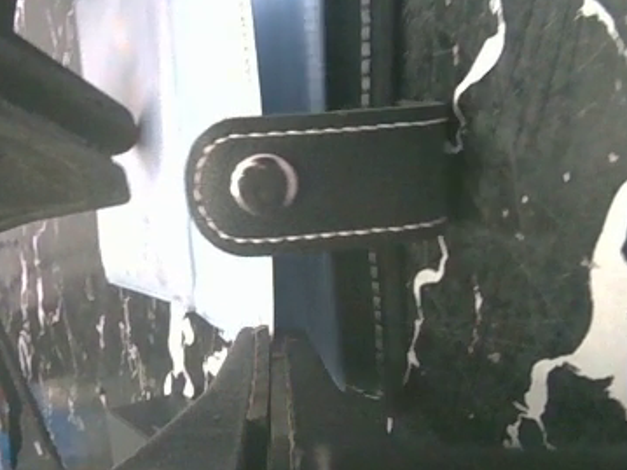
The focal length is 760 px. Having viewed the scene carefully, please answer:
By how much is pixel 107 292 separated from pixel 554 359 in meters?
0.22

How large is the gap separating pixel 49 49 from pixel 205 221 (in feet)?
0.74

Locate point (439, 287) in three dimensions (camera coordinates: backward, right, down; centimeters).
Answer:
(-13.8, 2.3, 0.9)

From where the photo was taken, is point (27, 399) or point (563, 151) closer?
point (563, 151)

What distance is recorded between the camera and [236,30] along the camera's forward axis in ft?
0.55

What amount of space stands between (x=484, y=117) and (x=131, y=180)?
135 millimetres

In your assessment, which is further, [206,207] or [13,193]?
[13,193]

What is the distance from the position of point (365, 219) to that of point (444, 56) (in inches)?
1.19

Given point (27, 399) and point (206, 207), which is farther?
point (27, 399)

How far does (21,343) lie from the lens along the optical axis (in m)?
0.46

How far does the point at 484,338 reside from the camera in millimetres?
130

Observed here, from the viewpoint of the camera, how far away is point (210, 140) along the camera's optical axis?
12.0cm

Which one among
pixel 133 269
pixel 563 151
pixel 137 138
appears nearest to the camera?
pixel 563 151

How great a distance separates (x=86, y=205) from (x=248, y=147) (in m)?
0.10

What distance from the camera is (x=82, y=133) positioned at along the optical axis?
0.703ft

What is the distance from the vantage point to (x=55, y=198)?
20.3 centimetres

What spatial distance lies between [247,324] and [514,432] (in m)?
0.07

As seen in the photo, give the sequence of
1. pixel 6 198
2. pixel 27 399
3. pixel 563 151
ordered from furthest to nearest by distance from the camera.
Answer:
pixel 27 399 → pixel 6 198 → pixel 563 151

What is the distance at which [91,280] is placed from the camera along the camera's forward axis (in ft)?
1.03

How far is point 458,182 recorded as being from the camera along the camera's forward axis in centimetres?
12.9

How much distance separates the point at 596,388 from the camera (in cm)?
11.2

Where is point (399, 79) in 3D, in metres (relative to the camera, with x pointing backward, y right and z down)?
(-0.138, 0.015, -0.028)

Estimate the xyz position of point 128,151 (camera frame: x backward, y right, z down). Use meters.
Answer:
(-0.221, -0.054, -0.025)
